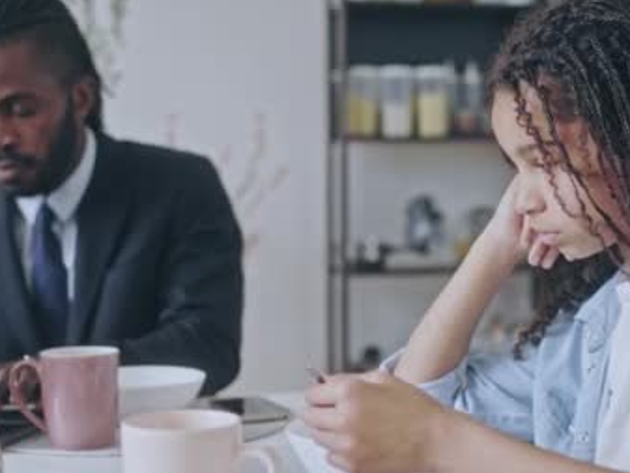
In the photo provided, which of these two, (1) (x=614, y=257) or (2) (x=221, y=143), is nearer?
(1) (x=614, y=257)

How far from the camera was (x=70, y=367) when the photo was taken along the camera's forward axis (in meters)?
1.06

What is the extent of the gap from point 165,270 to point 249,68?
1.56m

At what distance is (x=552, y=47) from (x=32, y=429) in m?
0.63

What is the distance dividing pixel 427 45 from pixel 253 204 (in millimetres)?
694

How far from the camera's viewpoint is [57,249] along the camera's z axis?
1794mm

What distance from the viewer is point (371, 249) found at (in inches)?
130

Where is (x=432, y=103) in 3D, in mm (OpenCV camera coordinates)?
(328, -369, 3261)

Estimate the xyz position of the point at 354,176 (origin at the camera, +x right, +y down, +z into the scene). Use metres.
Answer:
(0.11, -0.17, 3.42)

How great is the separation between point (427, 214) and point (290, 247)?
1.33 ft

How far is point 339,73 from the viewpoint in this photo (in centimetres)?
327

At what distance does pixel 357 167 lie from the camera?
3.42 metres

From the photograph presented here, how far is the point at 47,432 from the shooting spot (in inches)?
43.6

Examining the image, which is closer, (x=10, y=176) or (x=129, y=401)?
(x=129, y=401)

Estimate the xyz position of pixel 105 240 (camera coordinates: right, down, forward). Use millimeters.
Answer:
(-324, 6, 1828)

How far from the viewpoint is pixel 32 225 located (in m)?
1.79

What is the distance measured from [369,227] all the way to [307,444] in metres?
2.51

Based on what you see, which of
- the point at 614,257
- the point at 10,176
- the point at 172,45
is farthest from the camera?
the point at 172,45

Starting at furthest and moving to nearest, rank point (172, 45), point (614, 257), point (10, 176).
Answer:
point (172, 45), point (10, 176), point (614, 257)

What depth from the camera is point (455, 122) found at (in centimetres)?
333

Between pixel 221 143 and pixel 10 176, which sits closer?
pixel 10 176

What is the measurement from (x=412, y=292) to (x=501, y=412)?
7.61 feet

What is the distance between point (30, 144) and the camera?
1776mm
